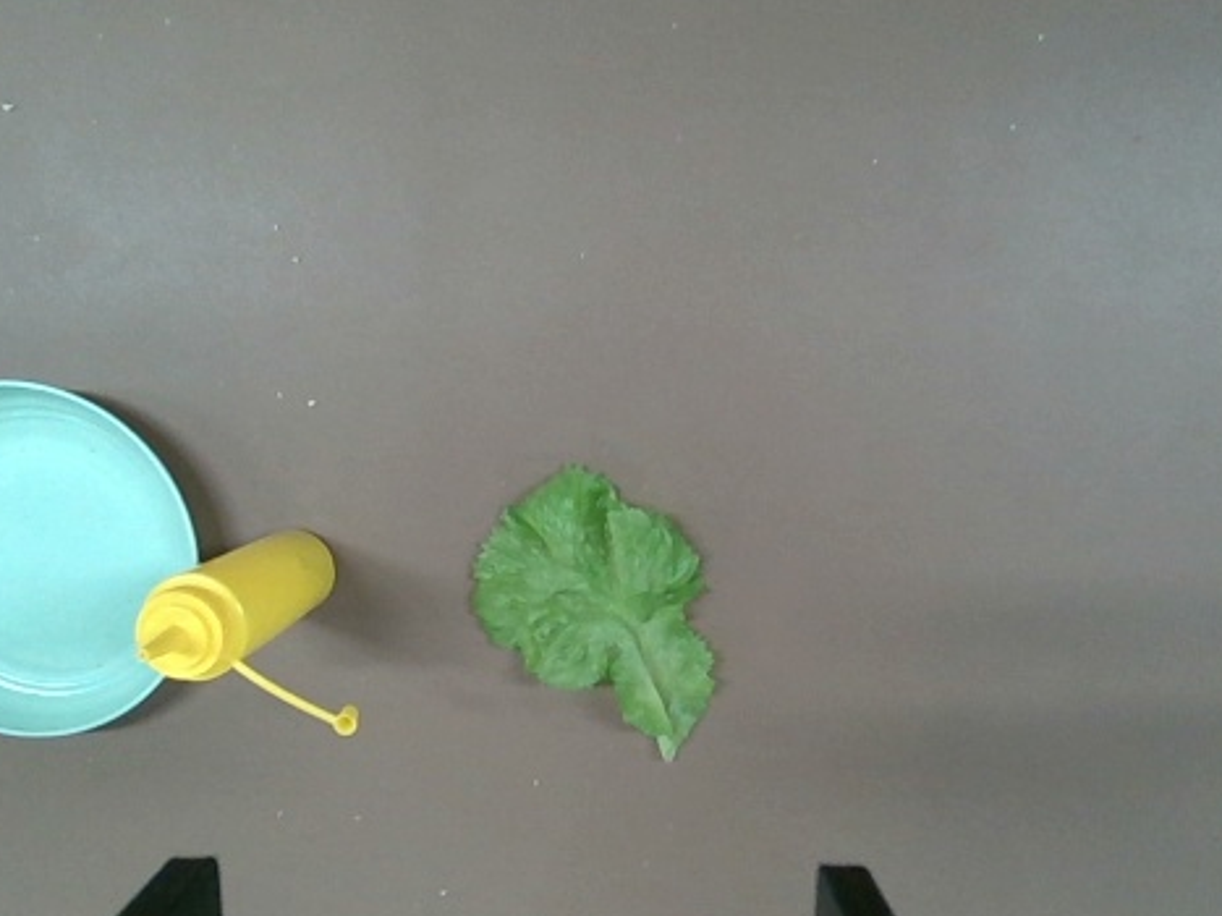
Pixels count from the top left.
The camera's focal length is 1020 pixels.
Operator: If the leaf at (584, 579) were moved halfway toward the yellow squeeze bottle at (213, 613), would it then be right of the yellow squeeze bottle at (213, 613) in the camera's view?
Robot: yes
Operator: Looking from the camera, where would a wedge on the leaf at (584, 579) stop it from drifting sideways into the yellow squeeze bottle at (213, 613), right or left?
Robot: left
